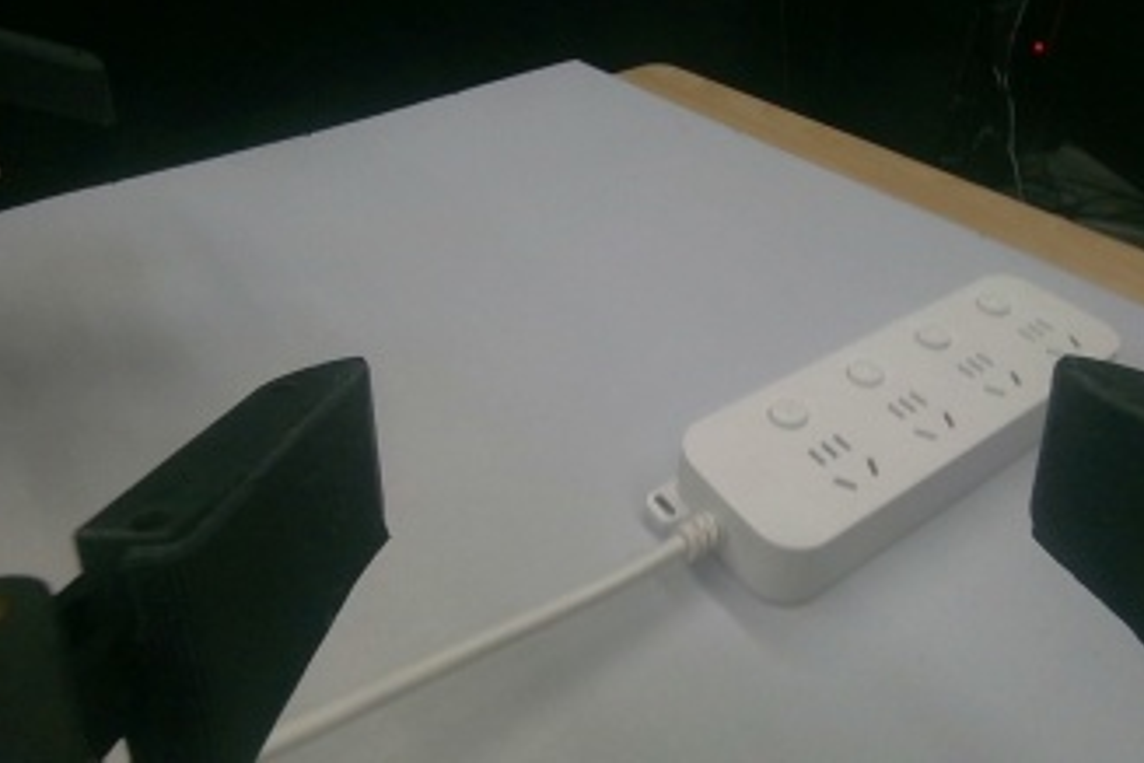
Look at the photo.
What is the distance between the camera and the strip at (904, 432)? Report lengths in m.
About 0.281m
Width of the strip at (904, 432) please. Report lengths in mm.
About 73mm
